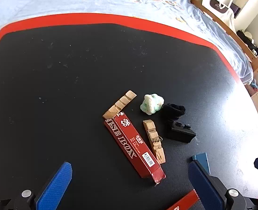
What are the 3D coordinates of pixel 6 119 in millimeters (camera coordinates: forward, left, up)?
(141, 163, -13)

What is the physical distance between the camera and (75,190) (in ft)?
0.41

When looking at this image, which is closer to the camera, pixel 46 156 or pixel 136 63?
pixel 46 156

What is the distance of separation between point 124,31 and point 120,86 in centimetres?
17.1

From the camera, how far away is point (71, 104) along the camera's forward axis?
0.582 ft

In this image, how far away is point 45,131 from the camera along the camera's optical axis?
5.90 inches

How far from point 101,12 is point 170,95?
469 mm

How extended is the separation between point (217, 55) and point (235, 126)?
10.58 inches

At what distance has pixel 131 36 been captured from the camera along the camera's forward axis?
0.30 m

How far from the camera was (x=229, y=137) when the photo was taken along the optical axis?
219 millimetres

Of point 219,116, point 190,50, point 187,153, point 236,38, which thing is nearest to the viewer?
point 187,153

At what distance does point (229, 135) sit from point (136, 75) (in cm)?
20.7

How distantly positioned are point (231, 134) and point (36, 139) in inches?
12.62

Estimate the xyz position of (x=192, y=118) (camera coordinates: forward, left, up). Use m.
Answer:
(0.217, -0.102, -0.020)

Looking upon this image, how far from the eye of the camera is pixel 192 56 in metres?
0.33

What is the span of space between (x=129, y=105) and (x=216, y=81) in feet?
0.81

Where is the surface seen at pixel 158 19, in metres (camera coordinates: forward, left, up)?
(0.572, -0.132, 0.397)

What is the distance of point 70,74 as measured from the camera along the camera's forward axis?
20.3cm

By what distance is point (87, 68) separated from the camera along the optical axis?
21.7 centimetres

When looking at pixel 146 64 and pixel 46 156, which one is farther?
pixel 146 64

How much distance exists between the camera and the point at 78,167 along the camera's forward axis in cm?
13.9

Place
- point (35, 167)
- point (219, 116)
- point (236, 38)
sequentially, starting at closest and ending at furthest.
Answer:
1. point (35, 167)
2. point (219, 116)
3. point (236, 38)

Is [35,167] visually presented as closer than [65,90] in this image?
Yes
